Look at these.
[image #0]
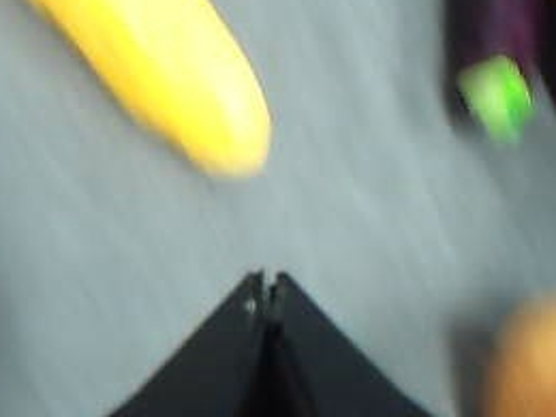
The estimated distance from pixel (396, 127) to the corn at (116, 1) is 13.5 centimetres.
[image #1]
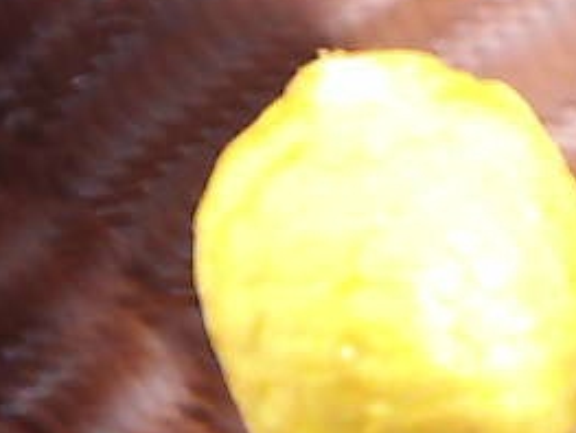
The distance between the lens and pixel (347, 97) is 10.1 centimetres.
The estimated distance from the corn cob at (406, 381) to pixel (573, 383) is 1.8 centimetres.
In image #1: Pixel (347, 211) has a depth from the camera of 9.5 centimetres.
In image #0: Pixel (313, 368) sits 10.3 centimetres from the camera.
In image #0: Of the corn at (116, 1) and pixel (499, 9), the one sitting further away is pixel (499, 9).
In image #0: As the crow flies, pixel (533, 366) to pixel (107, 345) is 12.9 centimetres.
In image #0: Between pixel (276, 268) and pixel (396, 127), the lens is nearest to pixel (276, 268).
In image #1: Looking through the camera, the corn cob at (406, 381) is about 9.5 centimetres away.
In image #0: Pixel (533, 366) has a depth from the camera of 30.6 centimetres.
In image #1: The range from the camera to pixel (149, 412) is 22.2 centimetres.
